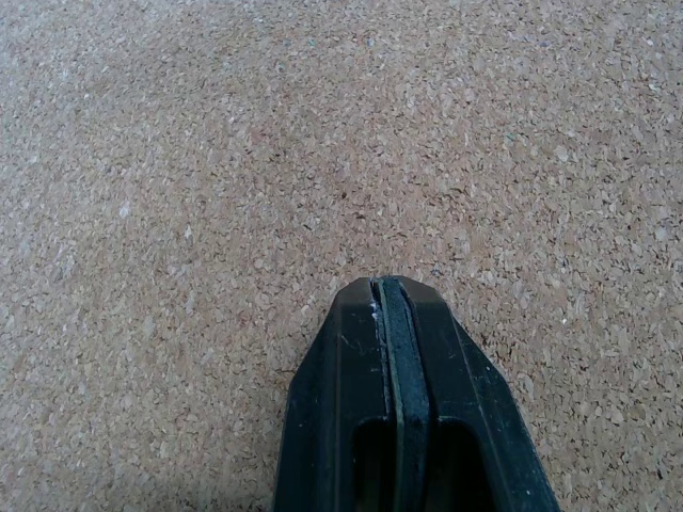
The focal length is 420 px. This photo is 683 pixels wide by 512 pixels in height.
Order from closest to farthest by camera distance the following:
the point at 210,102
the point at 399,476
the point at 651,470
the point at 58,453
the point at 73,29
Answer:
the point at 399,476 < the point at 651,470 < the point at 58,453 < the point at 210,102 < the point at 73,29

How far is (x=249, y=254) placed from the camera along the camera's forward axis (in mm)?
118

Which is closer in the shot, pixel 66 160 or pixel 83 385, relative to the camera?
pixel 83 385

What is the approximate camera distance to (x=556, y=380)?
9.5 centimetres

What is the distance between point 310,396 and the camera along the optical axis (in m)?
0.07

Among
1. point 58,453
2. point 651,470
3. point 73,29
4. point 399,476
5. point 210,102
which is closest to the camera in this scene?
point 399,476

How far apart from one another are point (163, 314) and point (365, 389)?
0.253 ft

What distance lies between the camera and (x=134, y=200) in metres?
0.13

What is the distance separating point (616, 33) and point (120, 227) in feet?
0.52

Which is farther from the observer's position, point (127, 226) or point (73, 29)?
point (73, 29)

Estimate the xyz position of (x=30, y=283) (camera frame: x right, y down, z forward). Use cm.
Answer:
(-9.6, 0.8, 12.8)

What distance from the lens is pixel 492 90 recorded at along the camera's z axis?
122mm

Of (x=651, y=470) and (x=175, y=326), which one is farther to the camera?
(x=175, y=326)

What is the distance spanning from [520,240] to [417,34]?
0.246 ft

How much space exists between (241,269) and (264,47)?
0.08 meters

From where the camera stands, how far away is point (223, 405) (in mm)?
106

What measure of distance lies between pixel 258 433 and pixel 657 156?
4.88 inches

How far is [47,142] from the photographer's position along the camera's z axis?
0.15m

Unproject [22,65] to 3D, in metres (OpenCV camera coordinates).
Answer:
(-0.124, -0.075, 0.162)

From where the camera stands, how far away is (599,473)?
0.09 meters

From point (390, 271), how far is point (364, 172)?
1.20 inches

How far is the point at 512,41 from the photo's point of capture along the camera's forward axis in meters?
0.13

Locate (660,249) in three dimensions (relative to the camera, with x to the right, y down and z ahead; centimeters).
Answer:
(7.7, -0.2, 10.0)
